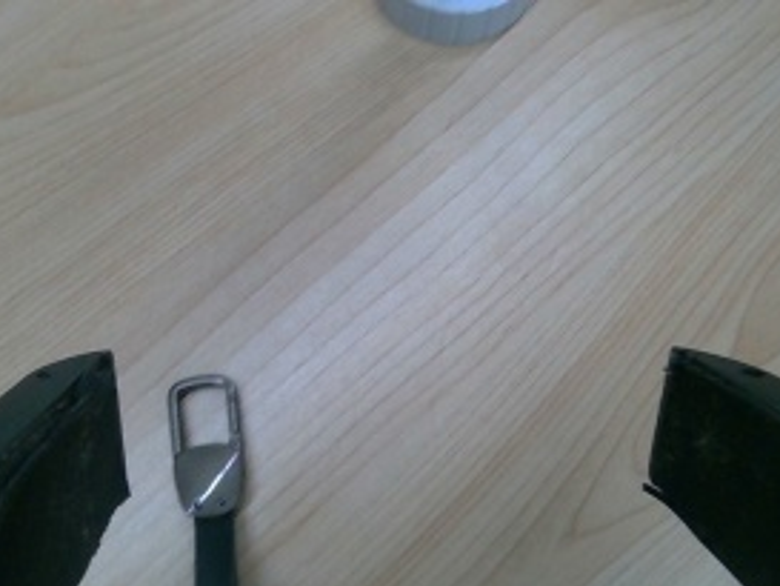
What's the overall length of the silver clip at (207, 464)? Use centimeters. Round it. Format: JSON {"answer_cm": 4}
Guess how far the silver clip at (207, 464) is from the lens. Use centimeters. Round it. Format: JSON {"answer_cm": 19}
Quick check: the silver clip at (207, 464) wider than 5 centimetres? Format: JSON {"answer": false}
